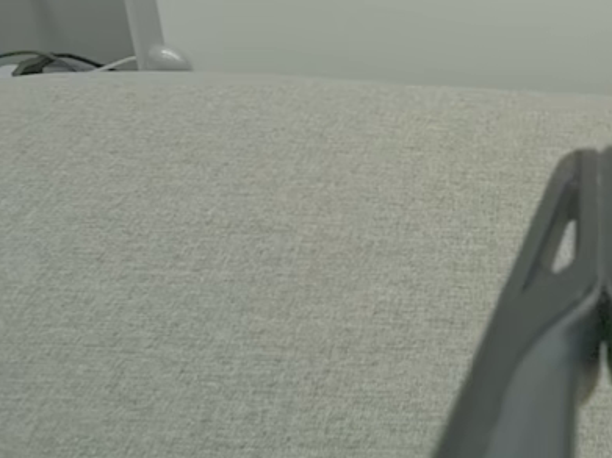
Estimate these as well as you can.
The distance from the camera to the point at <365, 264> is 32.1 cm.
Relative to the camera, the point at <165, 391> sits at a depth of 29.0 cm.
Looking through the camera, the point at <478, 202> is about 34.5 cm away.
Looking through the camera, the point at <232, 264> is about 33.4 cm away.
Relative to the camera, the point at <188, 357> sits at a depth of 30.0 cm.
